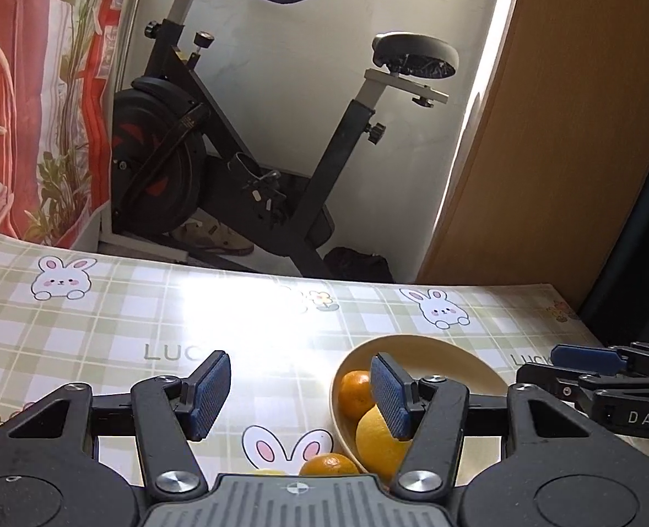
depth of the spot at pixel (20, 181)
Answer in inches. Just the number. 22.2
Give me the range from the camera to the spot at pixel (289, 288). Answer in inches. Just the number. 18.5
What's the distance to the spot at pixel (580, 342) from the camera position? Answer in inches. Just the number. 20.0
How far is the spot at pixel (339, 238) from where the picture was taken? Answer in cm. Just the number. 141.5
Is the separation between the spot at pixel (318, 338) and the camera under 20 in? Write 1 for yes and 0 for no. 1
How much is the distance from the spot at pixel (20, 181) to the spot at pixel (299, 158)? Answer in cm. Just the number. 91.0
